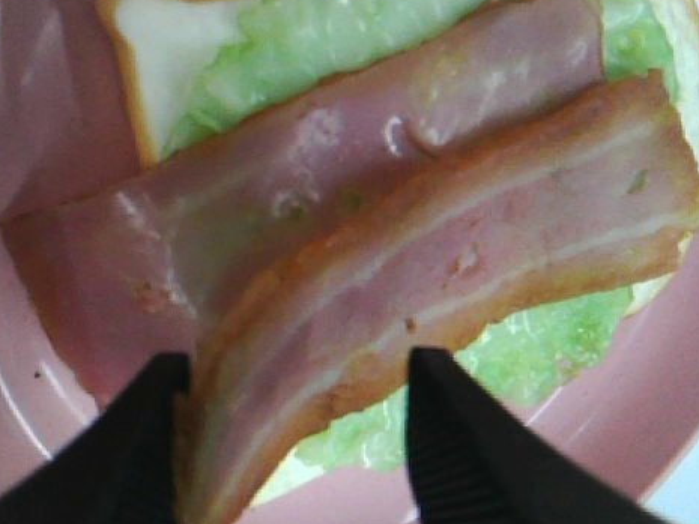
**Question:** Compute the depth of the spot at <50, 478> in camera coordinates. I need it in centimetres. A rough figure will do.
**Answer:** The depth is 8 cm.

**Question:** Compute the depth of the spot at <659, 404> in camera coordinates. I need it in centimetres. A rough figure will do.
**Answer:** The depth is 21 cm.

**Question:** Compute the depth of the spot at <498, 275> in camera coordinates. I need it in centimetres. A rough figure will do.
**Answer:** The depth is 15 cm.

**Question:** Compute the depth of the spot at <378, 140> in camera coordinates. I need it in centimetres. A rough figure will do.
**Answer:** The depth is 13 cm.

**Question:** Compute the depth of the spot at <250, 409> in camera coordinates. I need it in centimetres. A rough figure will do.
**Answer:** The depth is 11 cm.

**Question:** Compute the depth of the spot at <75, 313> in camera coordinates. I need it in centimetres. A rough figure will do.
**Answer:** The depth is 13 cm.

